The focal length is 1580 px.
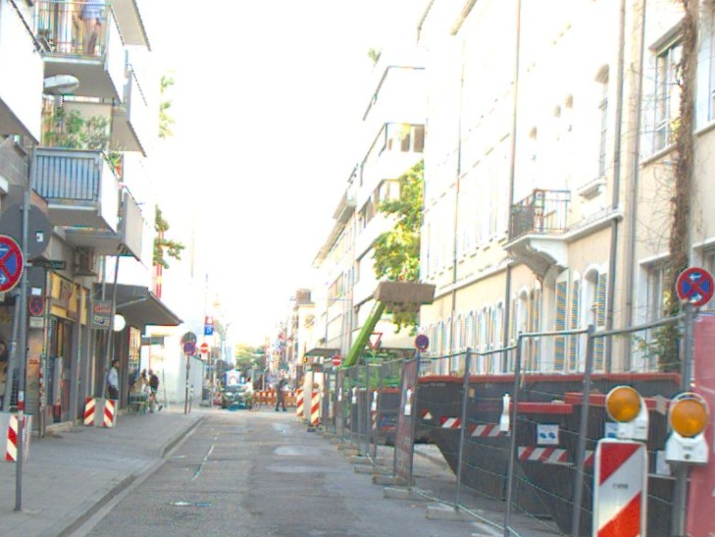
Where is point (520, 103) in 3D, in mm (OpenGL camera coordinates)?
(4398, 4233, -43666)

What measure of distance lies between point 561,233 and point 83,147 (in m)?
12.2

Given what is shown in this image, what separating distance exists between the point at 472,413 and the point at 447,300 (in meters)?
36.0

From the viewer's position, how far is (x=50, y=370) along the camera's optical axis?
1369 inches

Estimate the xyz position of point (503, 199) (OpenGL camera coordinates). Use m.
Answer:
(4.26, 1.90, -46.75)

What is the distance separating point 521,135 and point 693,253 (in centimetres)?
1709

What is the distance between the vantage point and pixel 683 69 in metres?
27.3

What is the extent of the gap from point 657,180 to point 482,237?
802 inches

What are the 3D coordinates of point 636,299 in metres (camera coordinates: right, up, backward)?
(5.27, -0.58, -30.36)

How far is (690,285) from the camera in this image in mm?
24451

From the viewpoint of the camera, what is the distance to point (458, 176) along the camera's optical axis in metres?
55.8

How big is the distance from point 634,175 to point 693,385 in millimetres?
22635

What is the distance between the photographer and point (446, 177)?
59638mm

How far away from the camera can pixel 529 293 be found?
132 feet

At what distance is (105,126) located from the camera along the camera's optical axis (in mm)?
35141

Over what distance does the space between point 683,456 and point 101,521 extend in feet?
38.4

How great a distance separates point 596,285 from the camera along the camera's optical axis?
1350 inches

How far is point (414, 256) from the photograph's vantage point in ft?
234
